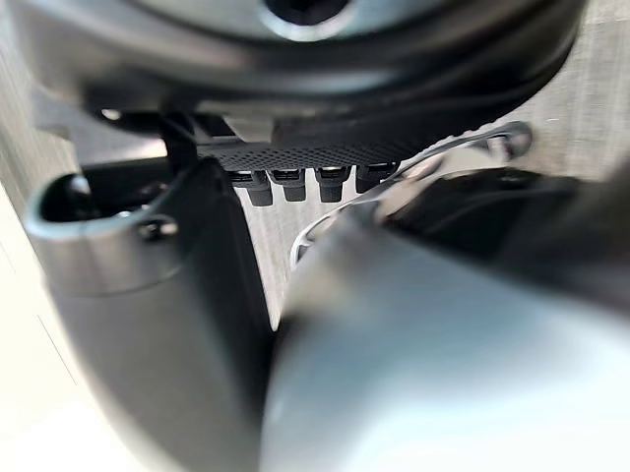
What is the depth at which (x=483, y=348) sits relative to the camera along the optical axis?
5.4 centimetres

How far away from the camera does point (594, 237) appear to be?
0.072 metres

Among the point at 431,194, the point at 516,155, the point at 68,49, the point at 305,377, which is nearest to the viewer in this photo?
the point at 68,49

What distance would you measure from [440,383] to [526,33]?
0.057 meters

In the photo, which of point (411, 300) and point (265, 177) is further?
point (265, 177)

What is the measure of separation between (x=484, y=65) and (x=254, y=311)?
0.195 ft

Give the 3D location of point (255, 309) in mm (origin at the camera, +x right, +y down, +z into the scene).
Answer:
(-13, 14, 61)

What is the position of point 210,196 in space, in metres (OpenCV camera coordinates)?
(-0.020, -0.008, 0.054)

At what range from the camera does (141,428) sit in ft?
0.181

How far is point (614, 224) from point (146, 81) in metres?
0.112

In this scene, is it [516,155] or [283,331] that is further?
[516,155]

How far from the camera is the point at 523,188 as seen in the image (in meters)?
0.086

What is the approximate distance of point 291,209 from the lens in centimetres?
77.6

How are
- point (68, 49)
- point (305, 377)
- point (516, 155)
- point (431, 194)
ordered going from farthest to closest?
point (516, 155)
point (431, 194)
point (305, 377)
point (68, 49)

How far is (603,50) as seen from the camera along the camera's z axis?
0.460 meters

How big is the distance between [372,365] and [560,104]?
2.147ft

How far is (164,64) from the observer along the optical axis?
0.041 m

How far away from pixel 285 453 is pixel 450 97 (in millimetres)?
70

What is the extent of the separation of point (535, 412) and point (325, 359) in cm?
3.6

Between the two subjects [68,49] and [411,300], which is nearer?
[68,49]

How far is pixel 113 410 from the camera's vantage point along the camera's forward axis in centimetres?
5.3

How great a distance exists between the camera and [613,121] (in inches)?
19.06

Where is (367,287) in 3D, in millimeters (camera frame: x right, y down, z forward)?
(12, 12, 73)
